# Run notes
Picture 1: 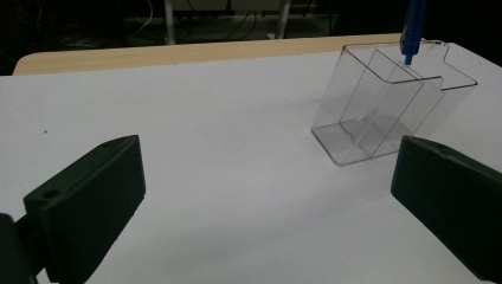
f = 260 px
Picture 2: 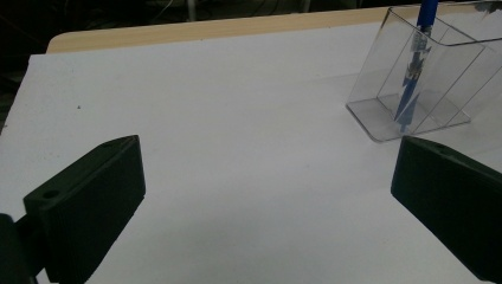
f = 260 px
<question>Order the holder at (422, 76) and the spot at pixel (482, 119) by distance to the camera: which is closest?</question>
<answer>the holder at (422, 76)</answer>
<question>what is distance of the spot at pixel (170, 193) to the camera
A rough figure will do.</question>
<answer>200 mm</answer>
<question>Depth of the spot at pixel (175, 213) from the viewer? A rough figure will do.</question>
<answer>189 mm</answer>
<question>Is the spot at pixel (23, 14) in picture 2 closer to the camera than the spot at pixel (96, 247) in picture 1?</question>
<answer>nope</answer>
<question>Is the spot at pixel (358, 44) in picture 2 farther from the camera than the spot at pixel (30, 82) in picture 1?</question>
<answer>yep</answer>
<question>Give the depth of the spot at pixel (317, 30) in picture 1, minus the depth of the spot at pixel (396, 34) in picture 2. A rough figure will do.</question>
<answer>1855 mm</answer>
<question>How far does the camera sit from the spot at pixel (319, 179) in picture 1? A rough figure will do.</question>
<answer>251 mm</answer>
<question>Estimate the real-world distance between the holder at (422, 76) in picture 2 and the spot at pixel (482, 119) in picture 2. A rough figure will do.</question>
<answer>156 mm</answer>
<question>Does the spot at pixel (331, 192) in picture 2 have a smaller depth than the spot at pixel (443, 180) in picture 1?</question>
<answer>nope</answer>
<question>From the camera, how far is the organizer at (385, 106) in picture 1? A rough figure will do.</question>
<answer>215 mm</answer>
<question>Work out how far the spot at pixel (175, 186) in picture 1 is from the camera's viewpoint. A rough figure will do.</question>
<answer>226 mm</answer>
